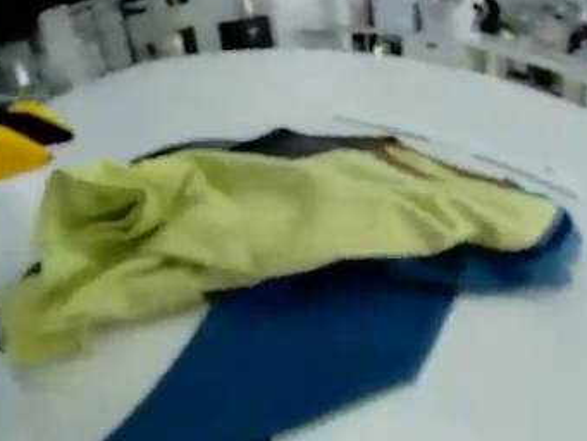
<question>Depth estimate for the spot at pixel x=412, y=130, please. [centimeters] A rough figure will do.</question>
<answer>Estimated at 39cm.</answer>
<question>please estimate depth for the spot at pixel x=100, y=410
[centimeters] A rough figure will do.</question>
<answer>Approximately 13cm.</answer>
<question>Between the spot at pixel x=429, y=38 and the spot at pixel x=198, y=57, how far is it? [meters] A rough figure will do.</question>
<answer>Somewhere around 1.47m.</answer>
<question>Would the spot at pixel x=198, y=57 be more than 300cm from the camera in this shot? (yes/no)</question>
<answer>no</answer>
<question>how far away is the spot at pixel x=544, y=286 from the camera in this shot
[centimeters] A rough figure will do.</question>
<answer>It's roughly 18cm from the lens.</answer>
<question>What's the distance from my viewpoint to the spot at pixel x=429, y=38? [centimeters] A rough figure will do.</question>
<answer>Roughly 196cm.</answer>
